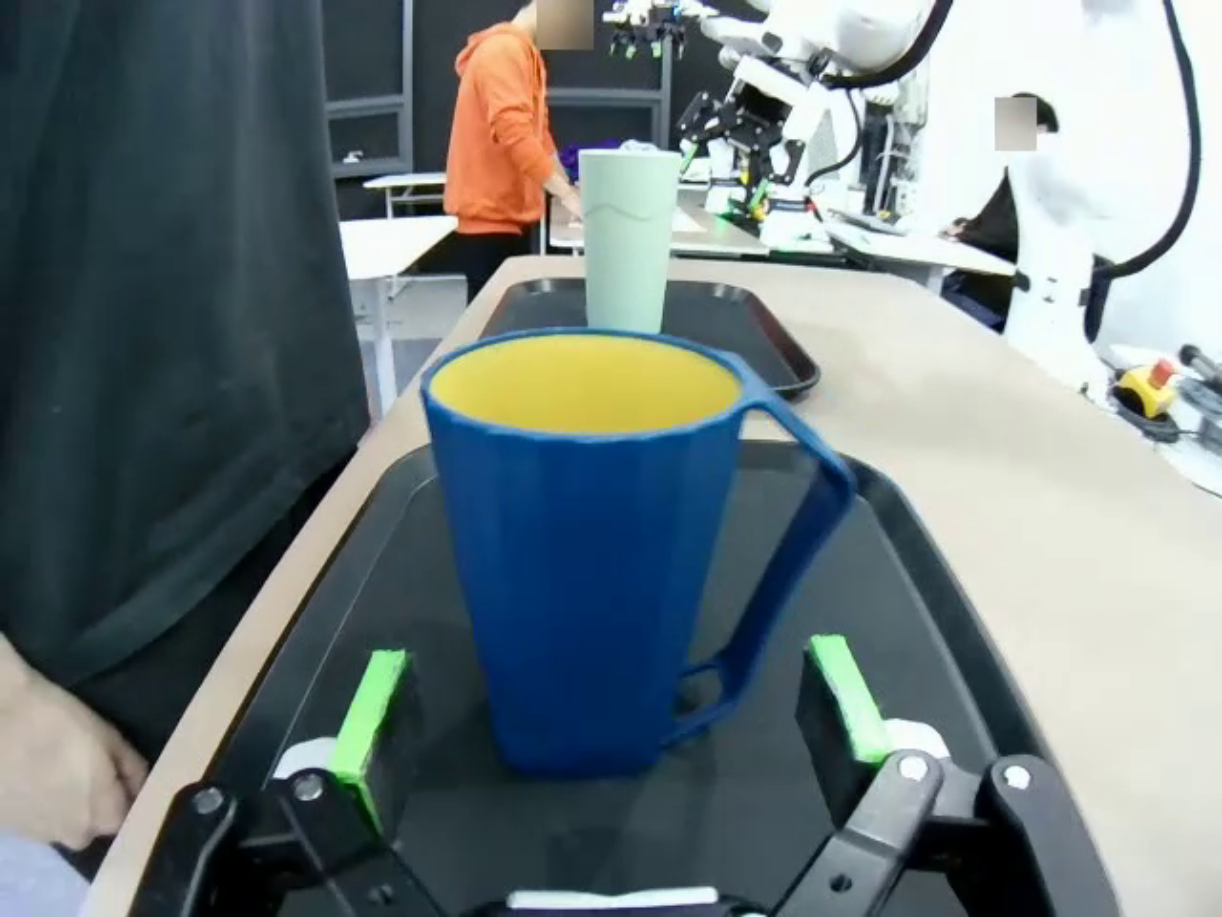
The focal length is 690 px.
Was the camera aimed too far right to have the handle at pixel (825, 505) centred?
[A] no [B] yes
A
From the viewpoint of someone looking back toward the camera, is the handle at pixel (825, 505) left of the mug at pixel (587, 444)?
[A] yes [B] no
A
